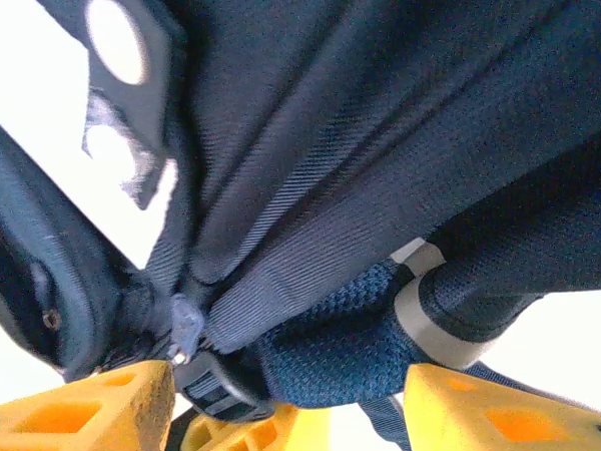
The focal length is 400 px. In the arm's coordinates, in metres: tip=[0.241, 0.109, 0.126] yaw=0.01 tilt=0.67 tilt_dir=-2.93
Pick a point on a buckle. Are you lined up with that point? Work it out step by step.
Buckle: pixel (229, 395)
Where the gripper would land, going straight down: (367, 297)
Gap right in the image ≈ -0.037 m
Gap up in the image ≈ -0.051 m
Image right, in the arm's axes = (cos(yaw), sin(yaw)) = (cos(0.01), sin(0.01)) = (1.000, 0.010)
Image up, in the arm's axes = (-sin(yaw), cos(yaw)) = (-0.010, 1.000)
Move = gap right · image right + gap up · image up = -0.037 · (1.000, 0.010) + (-0.051) · (-0.010, 1.000) = (-0.036, -0.051) m
New position = tip + move = (0.241, 0.109) + (-0.036, -0.051) = (0.205, 0.058) m
Distance to move = √((-0.036)² + (-0.051)²) = 0.062 m
Lined up (within 0.02 m)? 0.062 ≥ 0.02, so no
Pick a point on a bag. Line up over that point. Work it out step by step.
Bag: pixel (321, 195)
Where the gripper would land, going straight down: (367, 297)
Gap right in the image ≈ -0.005 m
Gap up in the image ≈ 0.041 m
Image right, in the arm's axes = (cos(yaw), sin(yaw)) = (cos(0.01), sin(0.01)) = (1.000, 0.010)
Image up, in the arm's axes = (-sin(yaw), cos(yaw)) = (-0.010, 1.000)
Move = gap right · image right + gap up · image up = -0.005 · (1.000, 0.010) + 0.041 · (-0.010, 1.000) = (-0.005, 0.041) m
New position = tip + move = (0.241, 0.109) + (-0.005, 0.041) = (0.236, 0.150) m
Distance to move = √((-0.005)² + 0.041²) = 0.041 m
Already lined up (within 0.02 m)? 0.041 ≥ 0.02, so no
